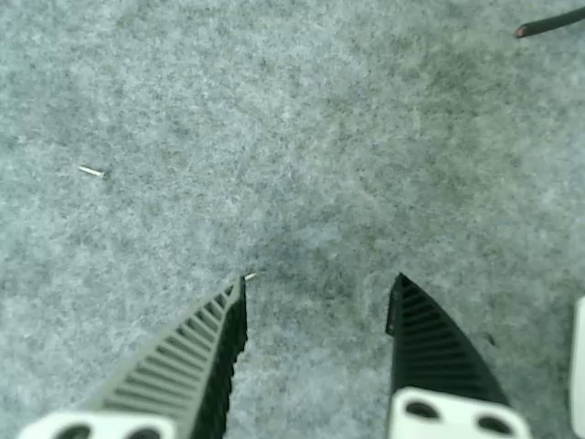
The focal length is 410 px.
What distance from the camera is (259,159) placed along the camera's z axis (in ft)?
0.40

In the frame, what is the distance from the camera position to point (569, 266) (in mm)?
130

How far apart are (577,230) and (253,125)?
0.10m

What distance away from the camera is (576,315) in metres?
0.13

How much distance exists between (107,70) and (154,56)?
1.4 cm

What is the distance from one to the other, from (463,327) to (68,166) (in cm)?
13.0

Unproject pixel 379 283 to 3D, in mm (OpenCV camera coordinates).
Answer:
(27, 19, 126)

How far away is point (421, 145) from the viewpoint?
0.12 metres

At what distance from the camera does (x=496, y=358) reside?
0.13 m

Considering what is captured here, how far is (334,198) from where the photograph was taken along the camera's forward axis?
0.404 ft

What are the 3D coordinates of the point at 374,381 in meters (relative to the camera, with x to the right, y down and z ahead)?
(0.026, 0.050, 0.128)

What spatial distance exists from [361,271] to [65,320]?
90 millimetres

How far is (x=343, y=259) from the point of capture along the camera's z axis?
0.409ft

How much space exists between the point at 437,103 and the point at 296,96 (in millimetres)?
41

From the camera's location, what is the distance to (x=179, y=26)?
0.386 feet

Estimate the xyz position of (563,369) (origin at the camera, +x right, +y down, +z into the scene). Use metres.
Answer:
(0.089, 0.048, 0.135)

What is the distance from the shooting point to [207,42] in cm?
11.8
